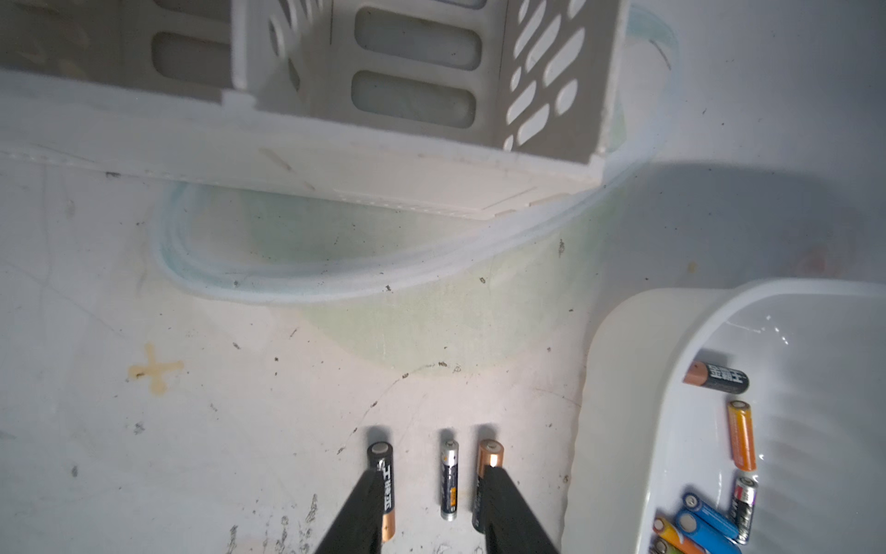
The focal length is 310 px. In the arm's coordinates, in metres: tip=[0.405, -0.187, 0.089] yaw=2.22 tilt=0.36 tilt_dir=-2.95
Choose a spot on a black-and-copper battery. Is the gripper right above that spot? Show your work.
Black-and-copper battery: pixel (380, 451)
Where the gripper would land: (410, 371)
Error right in the picture ~ -0.017 m
Error up in the picture ~ -0.037 m
Picture right, in the arm's axes = (cos(yaw), sin(yaw)) = (cos(2.22), sin(2.22)) = (-0.605, 0.797)
Picture up, in the arm's axes = (-sin(yaw), cos(yaw)) = (-0.797, -0.605)
Move = error right * picture right + error up * picture up = -0.017 * (-0.605, 0.797) + (-0.037) * (-0.797, -0.605) = (0.040, 0.009) m
New position = tip + move = (0.405, -0.187) + (0.040, 0.009) = (0.445, -0.178) m
Distance to move = sqrt(0.040**2 + 0.009**2) = 0.041 m
Lined up (within 0.02 m)? 0.041 >= 0.02, so no
